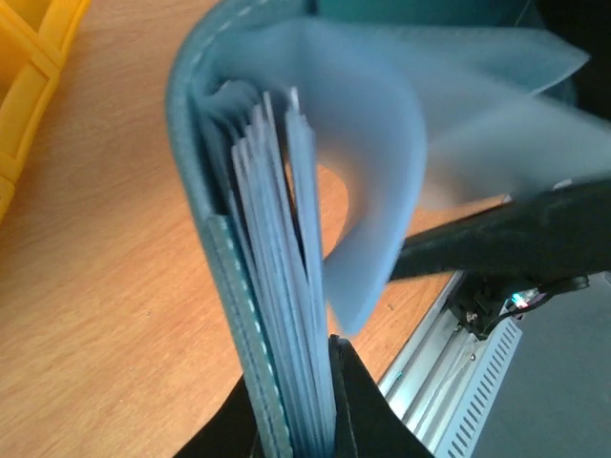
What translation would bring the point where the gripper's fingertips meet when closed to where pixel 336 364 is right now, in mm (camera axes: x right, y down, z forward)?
(6, -6, -20)

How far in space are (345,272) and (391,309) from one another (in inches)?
14.42

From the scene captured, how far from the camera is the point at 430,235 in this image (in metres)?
0.092

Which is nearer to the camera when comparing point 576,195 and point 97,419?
point 576,195

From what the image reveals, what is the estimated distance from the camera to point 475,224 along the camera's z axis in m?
0.085

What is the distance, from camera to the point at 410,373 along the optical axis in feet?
1.348

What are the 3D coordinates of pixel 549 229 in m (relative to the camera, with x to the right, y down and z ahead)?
(0.052, 0.001, 0.078)

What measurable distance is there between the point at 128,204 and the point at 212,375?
17.3 centimetres

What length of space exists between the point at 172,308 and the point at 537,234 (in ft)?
1.007

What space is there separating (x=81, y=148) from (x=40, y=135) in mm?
34

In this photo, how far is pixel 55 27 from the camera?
0.340 m

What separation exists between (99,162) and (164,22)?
0.218m

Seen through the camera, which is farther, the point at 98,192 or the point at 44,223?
the point at 98,192

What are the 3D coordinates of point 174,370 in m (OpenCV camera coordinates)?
(-0.107, 0.120, 0.309)

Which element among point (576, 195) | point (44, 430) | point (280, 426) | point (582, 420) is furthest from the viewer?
point (582, 420)

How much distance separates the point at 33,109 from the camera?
30.8 cm

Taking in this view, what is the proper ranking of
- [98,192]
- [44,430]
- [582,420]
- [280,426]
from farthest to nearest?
[582,420] > [98,192] > [44,430] > [280,426]

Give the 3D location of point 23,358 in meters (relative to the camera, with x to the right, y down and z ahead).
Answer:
(-0.202, 0.096, 0.268)

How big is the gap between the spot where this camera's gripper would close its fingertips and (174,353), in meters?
0.256

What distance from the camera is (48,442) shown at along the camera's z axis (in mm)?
257

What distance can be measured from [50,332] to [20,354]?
0.072 feet

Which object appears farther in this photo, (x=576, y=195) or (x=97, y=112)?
(x=97, y=112)

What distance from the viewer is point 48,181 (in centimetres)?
32.3

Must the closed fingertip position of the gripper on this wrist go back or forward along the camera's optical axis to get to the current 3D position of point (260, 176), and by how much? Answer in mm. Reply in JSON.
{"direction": "back", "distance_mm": 43}

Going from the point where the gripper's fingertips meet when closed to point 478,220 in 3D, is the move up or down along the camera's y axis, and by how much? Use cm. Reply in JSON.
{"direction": "up", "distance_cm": 3.5}

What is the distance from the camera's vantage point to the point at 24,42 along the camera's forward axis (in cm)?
30.3

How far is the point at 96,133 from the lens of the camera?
0.360 meters
